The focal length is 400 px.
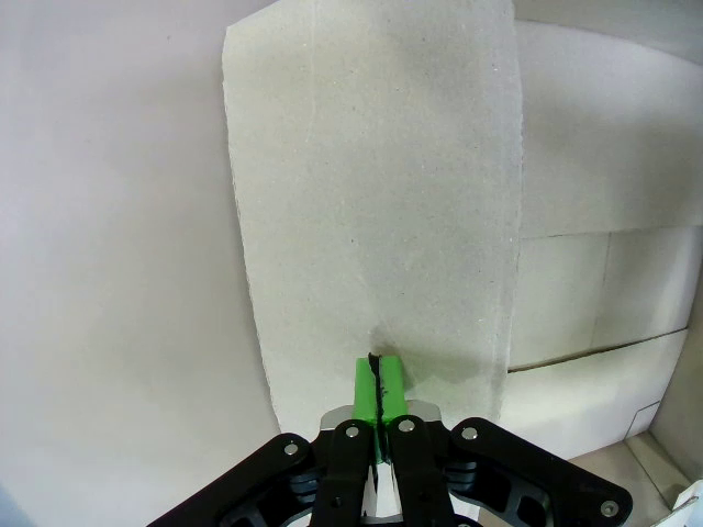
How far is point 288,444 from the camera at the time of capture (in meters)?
0.100

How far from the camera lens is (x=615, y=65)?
18.1 cm

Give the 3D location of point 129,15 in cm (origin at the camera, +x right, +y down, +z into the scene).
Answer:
(-11.5, -13.2, 15.5)

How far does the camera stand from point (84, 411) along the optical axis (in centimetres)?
23.7

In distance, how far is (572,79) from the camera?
18.4 cm

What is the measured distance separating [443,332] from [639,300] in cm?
20.3

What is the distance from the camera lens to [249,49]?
15.5cm

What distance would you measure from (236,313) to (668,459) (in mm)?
414

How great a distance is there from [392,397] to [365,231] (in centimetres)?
6.5

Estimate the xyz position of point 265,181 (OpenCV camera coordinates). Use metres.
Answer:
(-0.038, -0.039, 0.174)

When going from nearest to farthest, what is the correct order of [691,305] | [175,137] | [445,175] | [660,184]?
[445,175] < [175,137] < [660,184] < [691,305]

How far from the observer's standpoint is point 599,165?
0.203 meters

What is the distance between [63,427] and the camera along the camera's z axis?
0.798 feet

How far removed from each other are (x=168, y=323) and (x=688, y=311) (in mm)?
403

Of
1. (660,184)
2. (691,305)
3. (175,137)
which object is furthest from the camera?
(691,305)

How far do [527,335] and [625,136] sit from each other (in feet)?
0.476

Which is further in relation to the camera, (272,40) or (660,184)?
(660,184)

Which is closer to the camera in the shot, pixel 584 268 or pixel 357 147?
pixel 357 147

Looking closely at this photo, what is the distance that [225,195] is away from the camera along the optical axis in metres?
0.195

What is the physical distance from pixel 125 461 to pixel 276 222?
0.796 ft

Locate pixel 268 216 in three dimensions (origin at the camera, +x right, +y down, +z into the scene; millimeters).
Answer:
(-37, -23, 179)

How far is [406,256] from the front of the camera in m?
0.148
